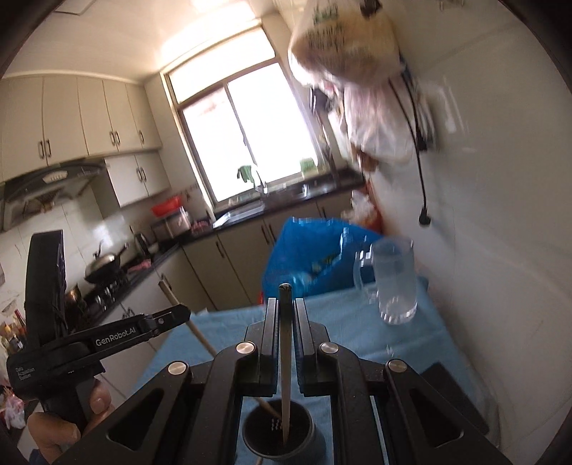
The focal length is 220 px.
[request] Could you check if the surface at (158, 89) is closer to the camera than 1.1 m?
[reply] no
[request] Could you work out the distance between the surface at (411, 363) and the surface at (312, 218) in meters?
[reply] 1.21 m
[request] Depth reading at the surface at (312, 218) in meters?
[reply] 1.42 m
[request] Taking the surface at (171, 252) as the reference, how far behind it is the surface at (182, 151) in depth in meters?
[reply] 0.35 m
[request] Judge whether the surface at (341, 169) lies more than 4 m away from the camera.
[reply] no
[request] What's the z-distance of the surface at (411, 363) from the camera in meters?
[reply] 0.27 m
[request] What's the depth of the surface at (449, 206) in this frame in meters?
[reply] 0.38 m
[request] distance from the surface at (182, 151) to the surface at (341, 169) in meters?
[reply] 1.51 m
